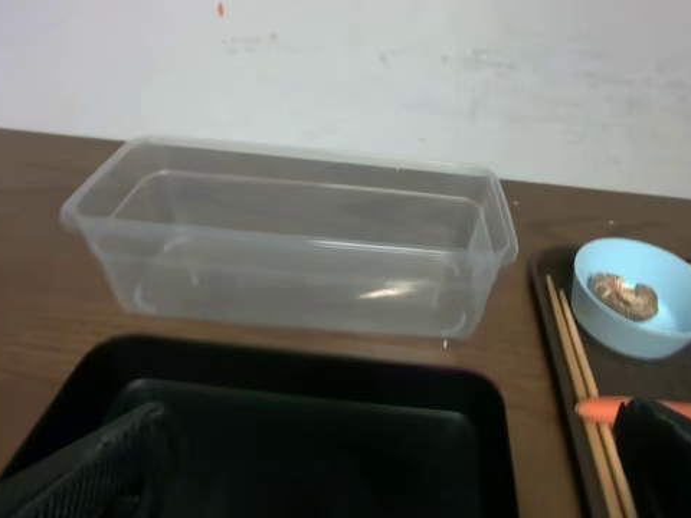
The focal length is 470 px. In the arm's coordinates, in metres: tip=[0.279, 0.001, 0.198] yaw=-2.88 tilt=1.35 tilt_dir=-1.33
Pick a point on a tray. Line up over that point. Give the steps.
Tray: pixel (671, 379)
Spot straight below the gripper: below the picture
Offset right in the picture ≈ 0.245 m
Offset up in the picture ≈ 0.181 m
Picture right, in the arm's axes = (cos(yaw), sin(yaw)) = (cos(-2.88), sin(-2.88)) = (-0.966, -0.259)
Picture up, in the arm's axes = (-sin(yaw), cos(yaw)) = (0.259, -0.966)
Move = offset right × picture right + offset up × picture up = 0.245 × (-0.966, -0.259) + 0.181 × (0.259, -0.966) = (-0.190, -0.238) m
New position = tip + move = (0.279, 0.001) + (-0.190, -0.238) = (0.089, -0.237) m
Length of the move = √((-0.190)² + (-0.238)²) = 0.305 m
Lined up before the move (within 0.02 m)? 0.305 ≥ 0.02, so no
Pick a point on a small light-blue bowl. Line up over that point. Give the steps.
Small light-blue bowl: pixel (639, 261)
Spot straight below the gripper: below the picture
Offset right in the picture ≈ 0.245 m
Offset up in the picture ≈ 0.288 m
Picture right, in the arm's axes = (cos(yaw), sin(yaw)) = (cos(-2.88), sin(-2.88)) = (-0.966, -0.259)
Picture up, in the arm's axes = (-sin(yaw), cos(yaw)) = (0.259, -0.966)
Move = offset right × picture right + offset up × picture up = 0.245 × (-0.966, -0.259) + 0.288 × (0.259, -0.966) = (-0.162, -0.342) m
New position = tip + move = (0.279, 0.001) + (-0.162, -0.342) = (0.117, -0.341) m
Length of the move = √((-0.162)² + (-0.342)²) = 0.378 m
Lined up before the move (within 0.02 m)? 0.378 ≥ 0.02, so no
